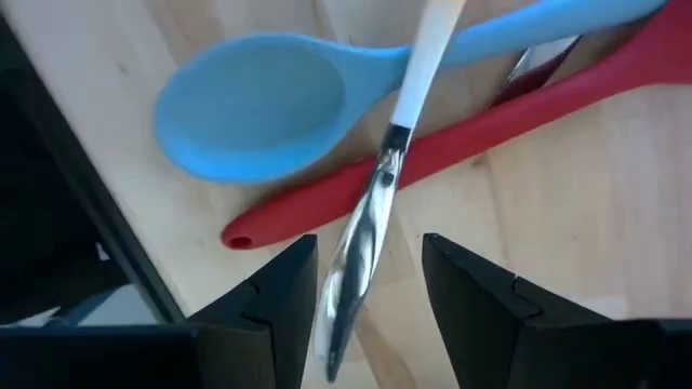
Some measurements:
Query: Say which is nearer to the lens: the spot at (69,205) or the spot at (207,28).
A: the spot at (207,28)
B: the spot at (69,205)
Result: A
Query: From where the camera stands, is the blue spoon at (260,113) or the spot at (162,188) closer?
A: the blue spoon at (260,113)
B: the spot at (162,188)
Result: A
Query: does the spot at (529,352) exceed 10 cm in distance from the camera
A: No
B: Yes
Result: A
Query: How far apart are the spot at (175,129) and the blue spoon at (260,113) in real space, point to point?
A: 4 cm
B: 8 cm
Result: A
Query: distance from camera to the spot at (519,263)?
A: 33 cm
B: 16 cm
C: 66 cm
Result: B
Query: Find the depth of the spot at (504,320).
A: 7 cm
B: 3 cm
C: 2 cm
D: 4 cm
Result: A
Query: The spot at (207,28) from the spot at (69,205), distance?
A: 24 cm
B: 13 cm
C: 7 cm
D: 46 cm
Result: B
